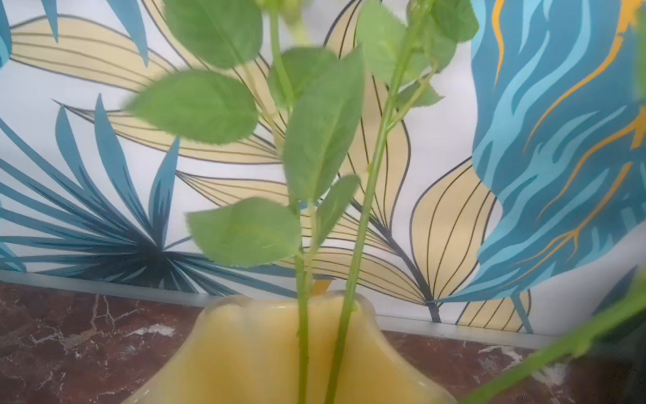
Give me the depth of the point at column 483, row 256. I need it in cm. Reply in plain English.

The depth is 42.1 cm.

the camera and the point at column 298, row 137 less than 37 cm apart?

Yes.

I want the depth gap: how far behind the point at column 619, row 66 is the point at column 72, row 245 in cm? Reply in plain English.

Estimated 21.8 cm.

